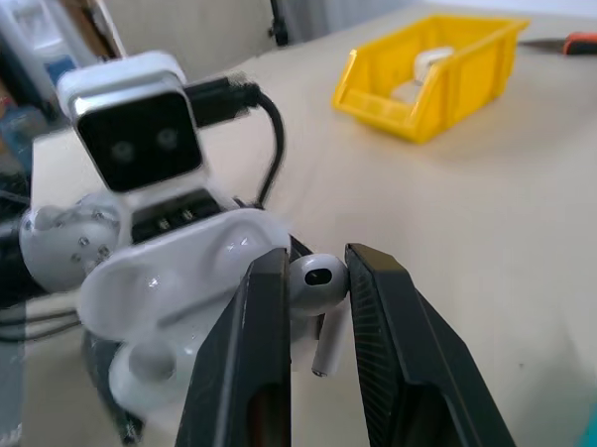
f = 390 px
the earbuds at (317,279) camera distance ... 9.8 centimeters
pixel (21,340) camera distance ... 28.3 centimeters
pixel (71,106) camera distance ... 13.7 centimeters
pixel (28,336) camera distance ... 29.0 centimeters
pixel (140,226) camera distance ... 17.1 centimeters
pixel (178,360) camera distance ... 10.7 centimeters
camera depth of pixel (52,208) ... 24.5 centimeters
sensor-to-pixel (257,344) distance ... 6.2 centimeters
